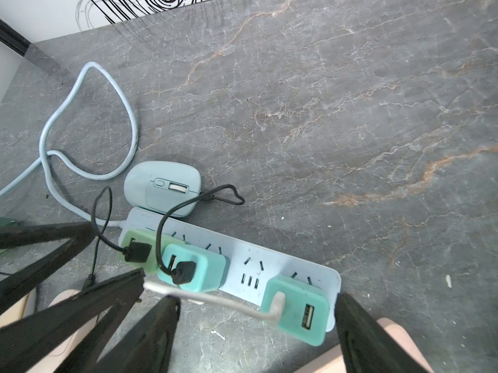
Input: If this camera image were flipped horizontally once, which side of the wireless mouse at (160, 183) would the teal adapter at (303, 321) be on: left or right?
Output: left
Input: If a finger tracing straight across the picture must touch the teal adapter before the wireless mouse, does it start from the right or left?
Output: right
Input: If both were identical tools, which would look larger to this wrist camera, the wireless mouse or the teal adapter?
Output: the teal adapter
Input: To bring the camera into contact with one of the teal adapter or the wireless mouse, which needs less travel?
Output: the teal adapter
